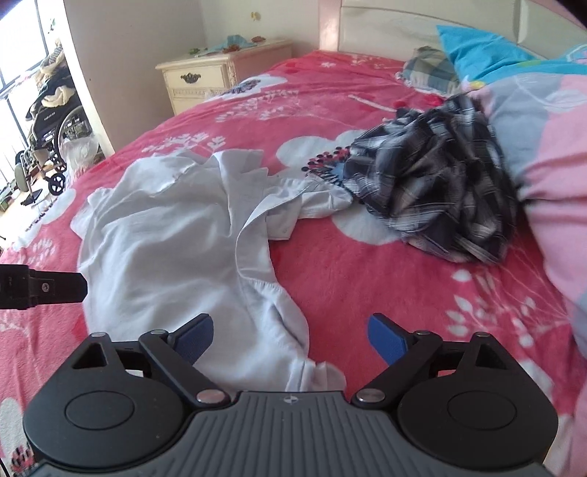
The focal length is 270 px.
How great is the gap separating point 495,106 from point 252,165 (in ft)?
1.14

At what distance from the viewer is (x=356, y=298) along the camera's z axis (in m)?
0.23

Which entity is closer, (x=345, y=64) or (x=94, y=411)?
(x=94, y=411)

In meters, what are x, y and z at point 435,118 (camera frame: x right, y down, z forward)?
(0.178, -0.163, 0.275)

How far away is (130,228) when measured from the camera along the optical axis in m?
0.25

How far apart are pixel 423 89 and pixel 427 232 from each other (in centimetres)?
53.3

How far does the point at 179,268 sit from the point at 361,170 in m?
0.21

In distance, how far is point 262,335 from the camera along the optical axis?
0.666 feet

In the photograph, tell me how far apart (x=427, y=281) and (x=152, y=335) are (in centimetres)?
23.4

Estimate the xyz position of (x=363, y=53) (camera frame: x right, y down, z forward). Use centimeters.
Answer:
(26.1, -71.7, 77.7)

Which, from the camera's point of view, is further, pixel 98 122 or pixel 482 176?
pixel 98 122

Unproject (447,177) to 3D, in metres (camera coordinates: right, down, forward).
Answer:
(0.151, -0.072, 0.228)

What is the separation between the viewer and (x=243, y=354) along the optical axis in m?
0.19

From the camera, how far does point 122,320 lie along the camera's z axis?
0.19m

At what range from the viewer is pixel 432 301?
8.80 inches

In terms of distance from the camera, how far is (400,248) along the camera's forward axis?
0.26 meters

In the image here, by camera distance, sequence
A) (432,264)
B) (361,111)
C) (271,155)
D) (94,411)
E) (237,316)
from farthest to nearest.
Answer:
(361,111)
(271,155)
(432,264)
(237,316)
(94,411)

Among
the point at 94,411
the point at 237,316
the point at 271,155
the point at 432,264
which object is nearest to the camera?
the point at 94,411

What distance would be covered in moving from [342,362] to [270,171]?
0.890ft

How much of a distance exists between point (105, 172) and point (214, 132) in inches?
9.09

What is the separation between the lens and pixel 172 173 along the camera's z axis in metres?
0.30

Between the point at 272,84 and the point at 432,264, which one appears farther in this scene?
the point at 272,84

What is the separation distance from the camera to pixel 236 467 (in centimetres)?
3.6
